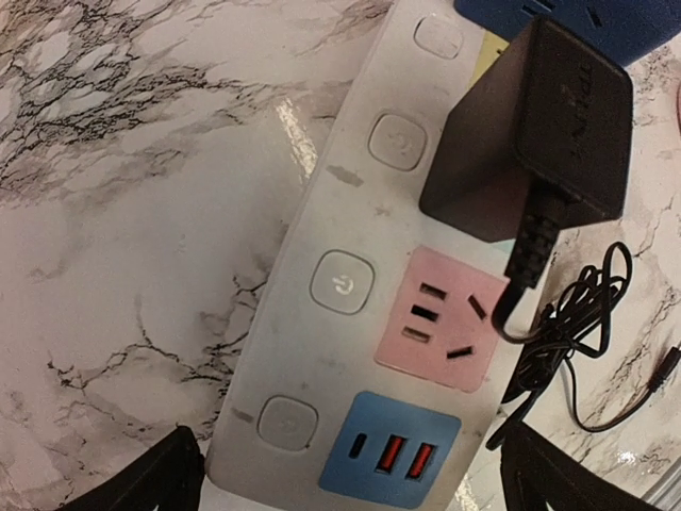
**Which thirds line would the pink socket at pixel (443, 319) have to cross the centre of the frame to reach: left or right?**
Left.

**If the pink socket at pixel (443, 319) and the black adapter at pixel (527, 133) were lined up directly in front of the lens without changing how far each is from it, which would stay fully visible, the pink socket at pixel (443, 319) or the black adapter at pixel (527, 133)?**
The black adapter.

